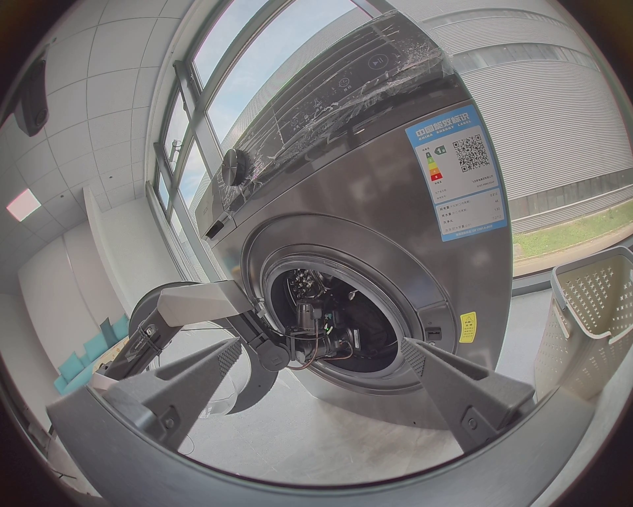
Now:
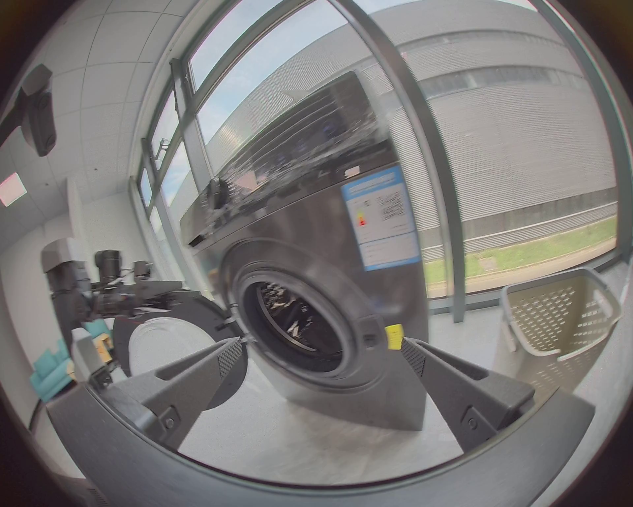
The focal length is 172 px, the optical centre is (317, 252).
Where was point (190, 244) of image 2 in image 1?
[208, 234]
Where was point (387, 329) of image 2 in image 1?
[461, 318]
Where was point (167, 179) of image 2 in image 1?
[185, 182]
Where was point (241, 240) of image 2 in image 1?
[268, 221]
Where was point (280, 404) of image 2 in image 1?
[313, 405]
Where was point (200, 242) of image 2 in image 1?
[219, 230]
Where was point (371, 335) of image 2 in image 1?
[436, 327]
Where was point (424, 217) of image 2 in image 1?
hidden
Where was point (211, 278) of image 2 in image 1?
[235, 273]
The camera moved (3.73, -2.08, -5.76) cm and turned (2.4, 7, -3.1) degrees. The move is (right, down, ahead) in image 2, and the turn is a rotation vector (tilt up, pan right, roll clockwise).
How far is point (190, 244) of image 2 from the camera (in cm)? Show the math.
Match in image 1: (208, 234)
Lens distortion: too large to triangulate
Depth by eye ≈ 42.8 cm
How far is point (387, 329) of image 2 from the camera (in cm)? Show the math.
Match in image 1: (461, 318)
Lens distortion: too large to triangulate
Depth by eye ≈ 23.6 cm
